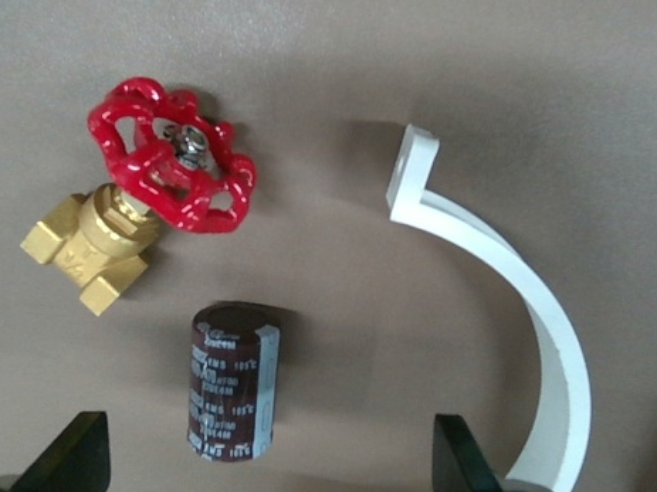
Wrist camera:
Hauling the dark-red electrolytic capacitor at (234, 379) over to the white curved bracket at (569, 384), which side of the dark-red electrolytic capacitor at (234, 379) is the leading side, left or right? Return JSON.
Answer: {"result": "right"}
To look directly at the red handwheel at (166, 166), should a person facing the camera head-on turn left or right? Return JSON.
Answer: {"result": "right"}
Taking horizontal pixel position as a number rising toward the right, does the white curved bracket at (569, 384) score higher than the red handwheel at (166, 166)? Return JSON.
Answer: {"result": "yes"}
